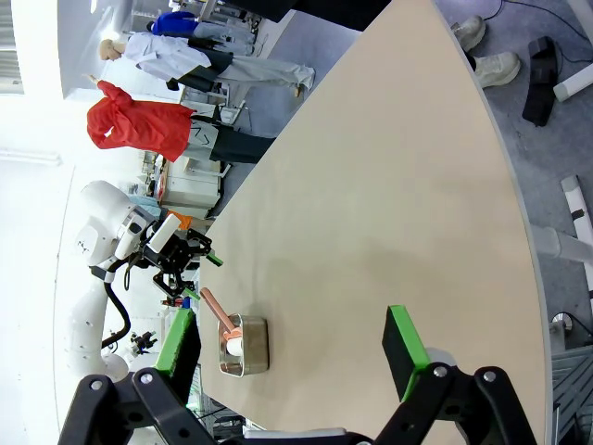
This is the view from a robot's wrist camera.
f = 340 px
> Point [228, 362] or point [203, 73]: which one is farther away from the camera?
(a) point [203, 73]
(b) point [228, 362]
a
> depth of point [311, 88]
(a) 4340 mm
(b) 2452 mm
b
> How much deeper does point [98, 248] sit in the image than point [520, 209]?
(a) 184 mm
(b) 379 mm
b
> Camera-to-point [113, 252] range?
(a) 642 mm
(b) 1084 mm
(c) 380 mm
a
